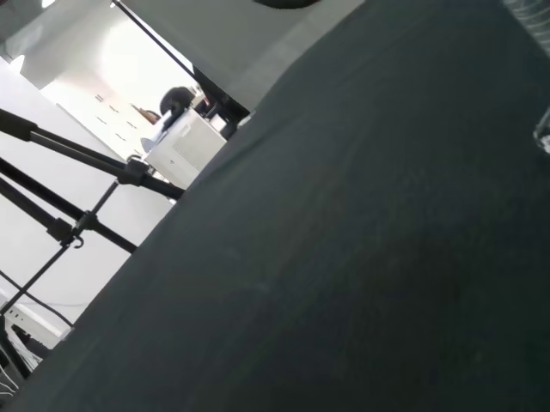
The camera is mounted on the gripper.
### Point to a black cloth.
[361, 257]

### Please report the distance between the lens and the black tripod at pixel [77, 227]. Measure in cm.
Around 92.8 cm.

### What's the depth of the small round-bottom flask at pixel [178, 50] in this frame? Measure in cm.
No small round-bottom flask in this image.

